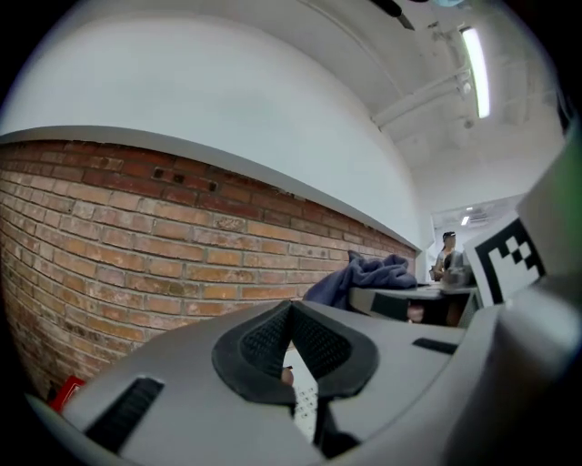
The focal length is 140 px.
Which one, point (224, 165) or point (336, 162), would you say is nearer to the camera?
point (224, 165)

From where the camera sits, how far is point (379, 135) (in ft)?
4.198

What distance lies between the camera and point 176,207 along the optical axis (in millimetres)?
365

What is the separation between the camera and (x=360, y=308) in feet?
0.418

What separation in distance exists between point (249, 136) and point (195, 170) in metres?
0.226

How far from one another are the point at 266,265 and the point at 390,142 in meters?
2.457

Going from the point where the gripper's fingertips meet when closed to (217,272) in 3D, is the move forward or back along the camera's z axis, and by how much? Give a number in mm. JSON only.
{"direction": "forward", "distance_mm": 303}

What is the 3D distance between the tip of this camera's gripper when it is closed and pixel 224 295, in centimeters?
41.1

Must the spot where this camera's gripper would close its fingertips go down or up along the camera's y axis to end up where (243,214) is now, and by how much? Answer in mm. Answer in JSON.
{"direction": "up", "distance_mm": 123}

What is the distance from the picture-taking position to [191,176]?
1.297 ft

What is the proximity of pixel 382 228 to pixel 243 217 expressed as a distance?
967 millimetres

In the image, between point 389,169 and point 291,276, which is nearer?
point 291,276

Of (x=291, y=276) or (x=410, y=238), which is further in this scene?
(x=410, y=238)

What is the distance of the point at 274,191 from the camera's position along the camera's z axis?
566mm

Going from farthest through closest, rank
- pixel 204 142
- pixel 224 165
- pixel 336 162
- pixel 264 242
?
pixel 336 162 → pixel 264 242 → pixel 224 165 → pixel 204 142

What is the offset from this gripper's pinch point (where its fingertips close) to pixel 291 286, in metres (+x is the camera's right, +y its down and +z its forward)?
(-0.007, 0.169, 0.444)

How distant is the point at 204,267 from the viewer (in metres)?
0.392

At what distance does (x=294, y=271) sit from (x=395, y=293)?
491 millimetres

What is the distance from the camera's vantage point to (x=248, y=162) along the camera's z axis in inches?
15.04

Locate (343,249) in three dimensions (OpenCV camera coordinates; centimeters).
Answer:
(30.3, 9.7, 76.6)

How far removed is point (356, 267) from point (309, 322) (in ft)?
0.290

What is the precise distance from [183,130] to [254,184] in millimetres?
307

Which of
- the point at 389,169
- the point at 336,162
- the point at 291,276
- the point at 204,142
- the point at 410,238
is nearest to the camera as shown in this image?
the point at 204,142

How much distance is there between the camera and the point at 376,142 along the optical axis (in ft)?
3.630

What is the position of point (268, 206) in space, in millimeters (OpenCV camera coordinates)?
(-90, -109, 544)

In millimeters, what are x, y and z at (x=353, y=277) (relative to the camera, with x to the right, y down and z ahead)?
(70, 49, 142)

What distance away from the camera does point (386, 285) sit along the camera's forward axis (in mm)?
117
